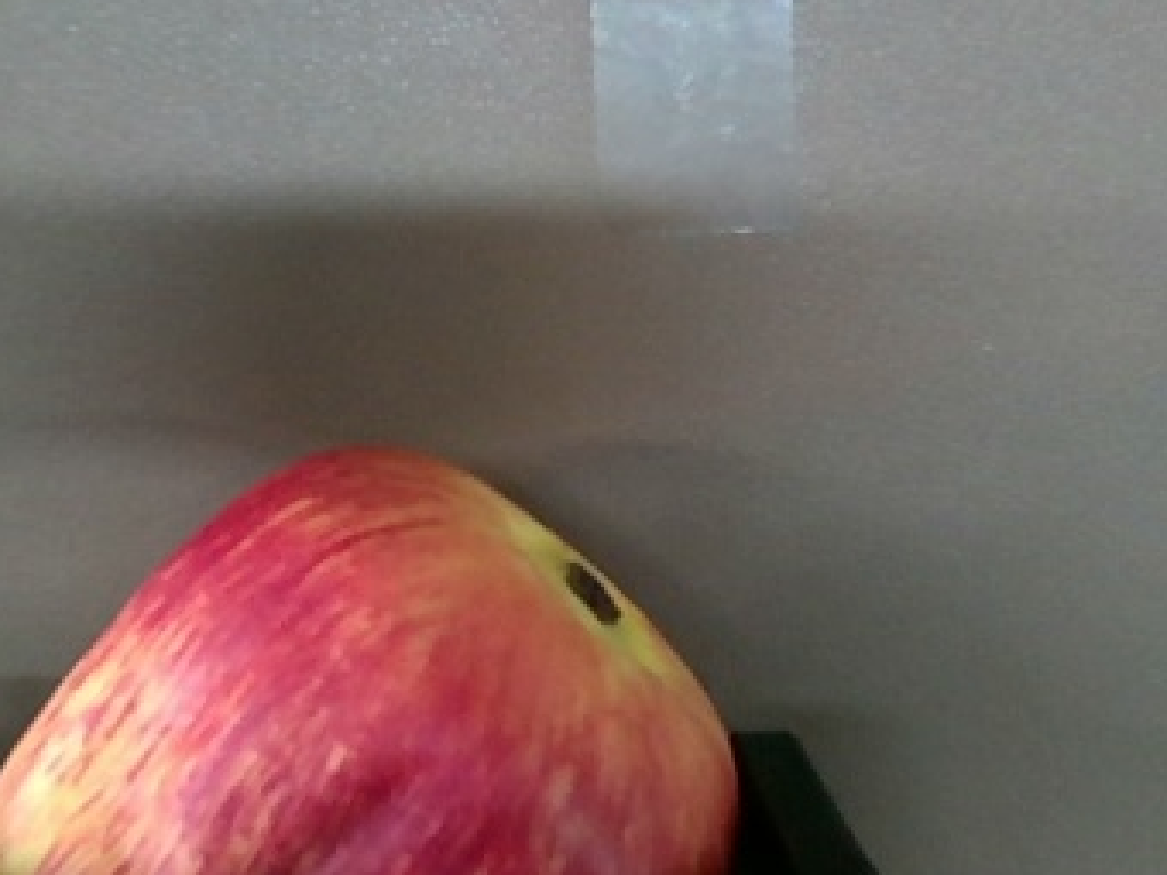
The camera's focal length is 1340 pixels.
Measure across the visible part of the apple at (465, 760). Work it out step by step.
Real size ≈ 7.1 cm
Opposite edges: (8, 760), (732, 760)
Size in pixels = 732 − 8 = 724 px
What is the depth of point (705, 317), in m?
0.16
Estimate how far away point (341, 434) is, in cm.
16.0
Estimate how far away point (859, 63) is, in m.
0.15
